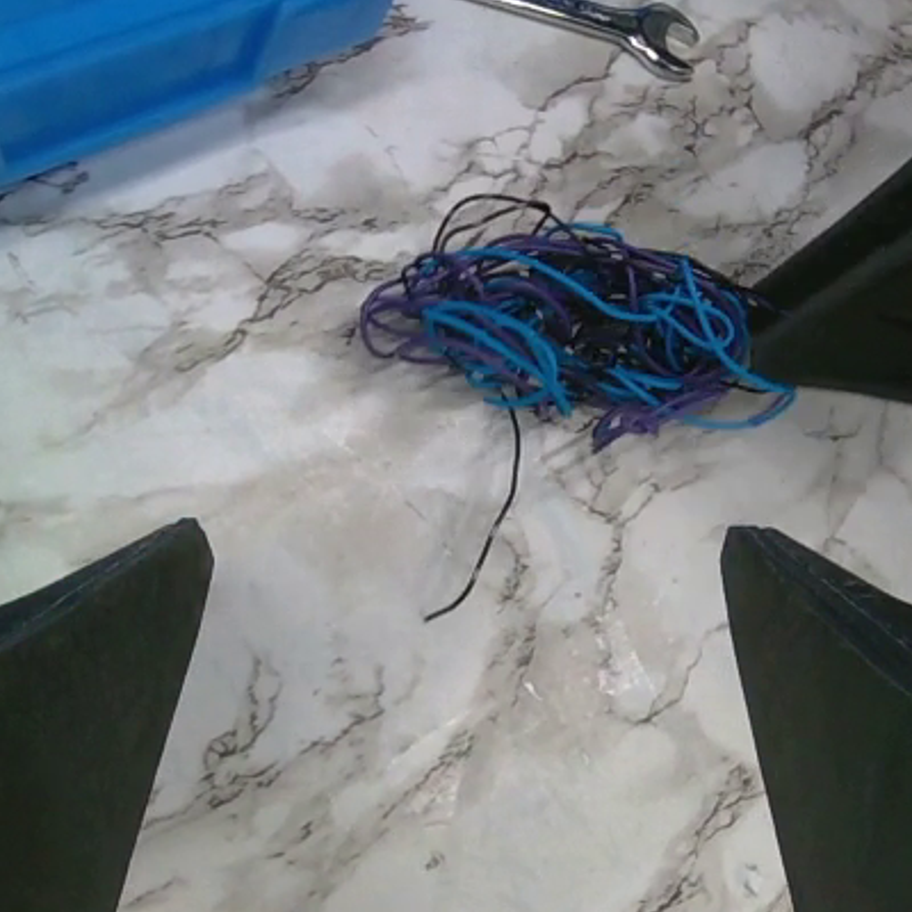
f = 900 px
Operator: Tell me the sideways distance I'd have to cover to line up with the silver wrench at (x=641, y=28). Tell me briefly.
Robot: From here, 5.6 centimeters to the right.
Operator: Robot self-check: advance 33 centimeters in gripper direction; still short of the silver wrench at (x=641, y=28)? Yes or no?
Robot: No
